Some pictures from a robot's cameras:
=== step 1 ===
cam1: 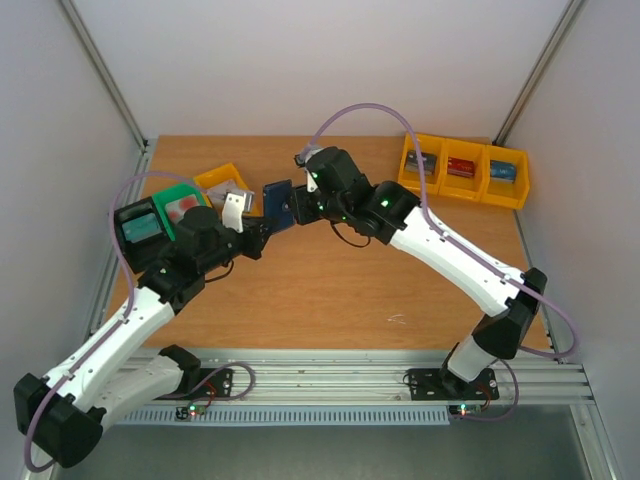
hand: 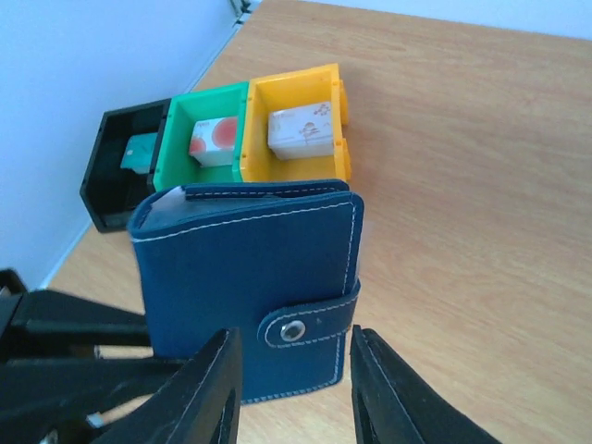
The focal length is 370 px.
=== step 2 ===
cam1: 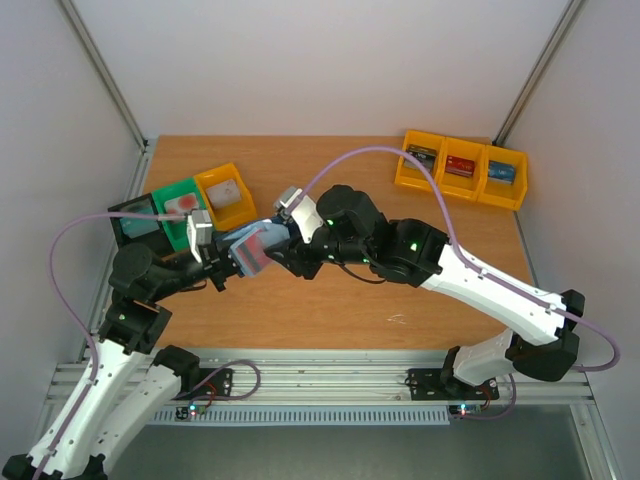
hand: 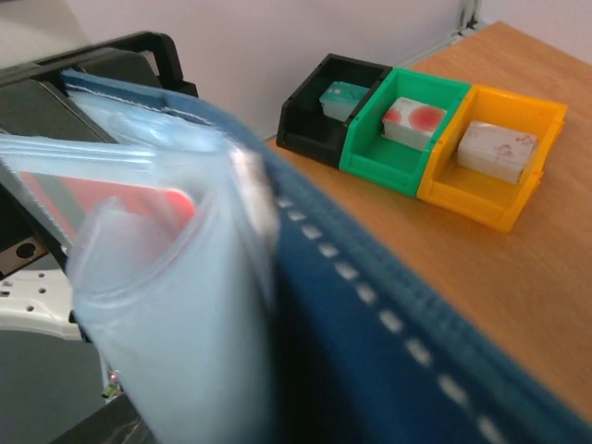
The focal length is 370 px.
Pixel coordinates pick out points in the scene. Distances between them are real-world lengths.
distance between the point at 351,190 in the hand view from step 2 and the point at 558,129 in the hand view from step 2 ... 10.6 inches
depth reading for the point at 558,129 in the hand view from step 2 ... 17.3 inches
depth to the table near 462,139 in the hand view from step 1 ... 17.4 inches
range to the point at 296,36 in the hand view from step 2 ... 24.0 inches
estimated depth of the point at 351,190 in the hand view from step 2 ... 21.8 inches
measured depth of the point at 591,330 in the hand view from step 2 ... 15.2 inches
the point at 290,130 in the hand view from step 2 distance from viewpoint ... 23.5 inches
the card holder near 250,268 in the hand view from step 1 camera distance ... 4.7 inches
